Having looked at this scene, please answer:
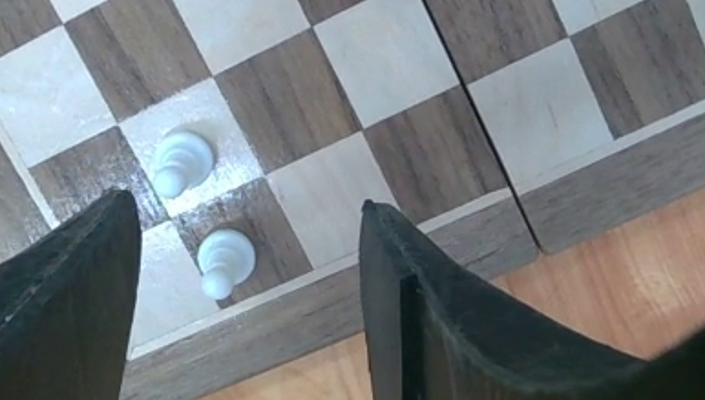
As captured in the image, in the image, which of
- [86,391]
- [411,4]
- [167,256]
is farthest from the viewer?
[167,256]

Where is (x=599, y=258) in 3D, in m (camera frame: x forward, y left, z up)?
(0.253, -0.075, -0.017)

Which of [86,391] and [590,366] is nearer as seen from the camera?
[590,366]

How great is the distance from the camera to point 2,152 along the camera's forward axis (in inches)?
8.35

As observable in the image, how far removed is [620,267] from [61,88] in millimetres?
176

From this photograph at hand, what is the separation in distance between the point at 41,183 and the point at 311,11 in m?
0.090

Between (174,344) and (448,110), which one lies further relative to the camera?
(174,344)

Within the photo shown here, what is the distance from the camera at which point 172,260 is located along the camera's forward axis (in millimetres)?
223

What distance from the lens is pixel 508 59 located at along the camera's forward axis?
206mm

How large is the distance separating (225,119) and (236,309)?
56 mm

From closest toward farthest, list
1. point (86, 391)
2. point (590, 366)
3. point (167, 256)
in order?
point (590, 366) → point (86, 391) → point (167, 256)

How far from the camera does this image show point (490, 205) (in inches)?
8.61

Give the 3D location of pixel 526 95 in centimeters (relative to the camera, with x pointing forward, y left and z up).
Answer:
(20.9, -4.5, 2.8)

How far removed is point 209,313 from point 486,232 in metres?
0.082

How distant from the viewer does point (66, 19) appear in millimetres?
200

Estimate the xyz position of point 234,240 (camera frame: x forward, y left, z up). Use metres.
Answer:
(0.217, 0.033, -0.011)

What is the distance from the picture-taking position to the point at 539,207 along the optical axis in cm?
21.9

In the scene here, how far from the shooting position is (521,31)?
0.204 m

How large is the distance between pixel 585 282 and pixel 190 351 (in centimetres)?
12.3

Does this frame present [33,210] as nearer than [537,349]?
No

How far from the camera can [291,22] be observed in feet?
0.661

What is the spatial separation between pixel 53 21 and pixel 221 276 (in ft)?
0.272

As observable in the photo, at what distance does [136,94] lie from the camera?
0.679 ft
